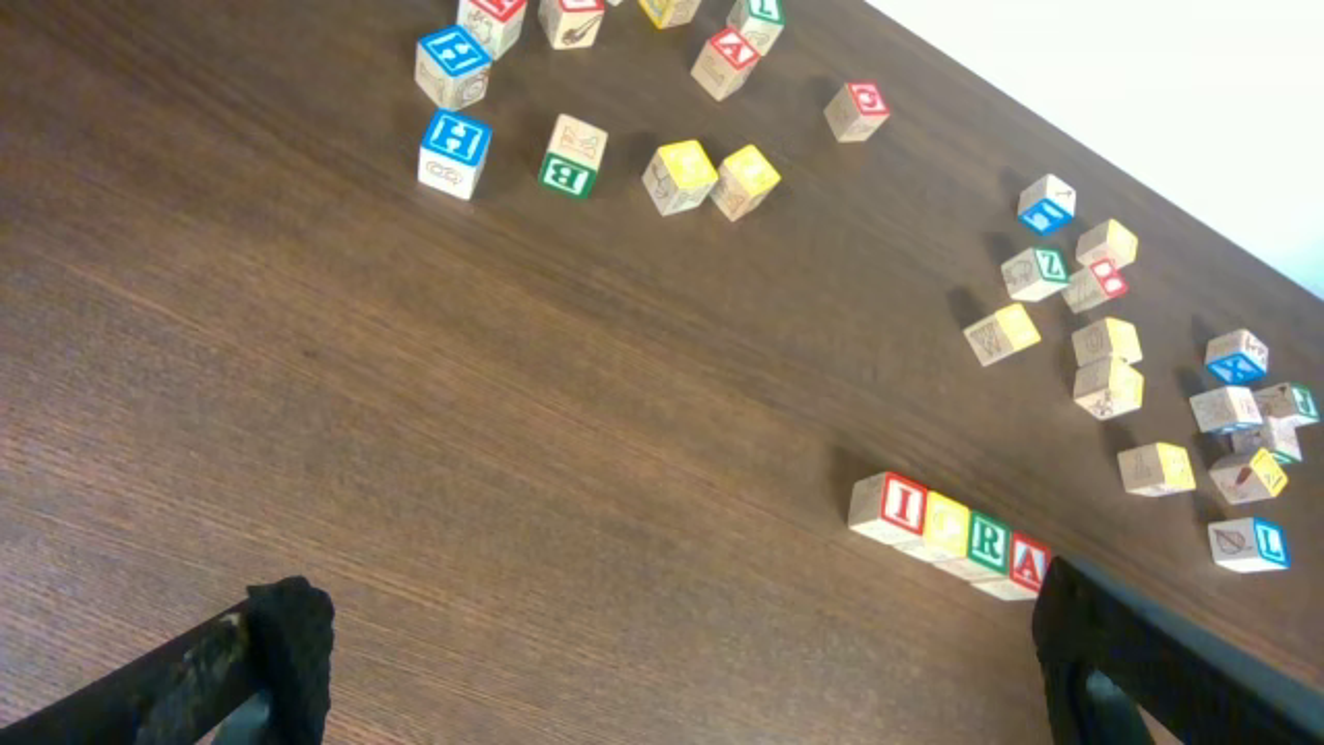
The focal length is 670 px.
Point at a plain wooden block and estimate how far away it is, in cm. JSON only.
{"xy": [677, 176], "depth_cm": 39.7}
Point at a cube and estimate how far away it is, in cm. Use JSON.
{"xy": [1004, 332], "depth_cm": 46.1}
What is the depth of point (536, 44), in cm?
43.1
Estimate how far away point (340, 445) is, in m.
0.305
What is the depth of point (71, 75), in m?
0.320
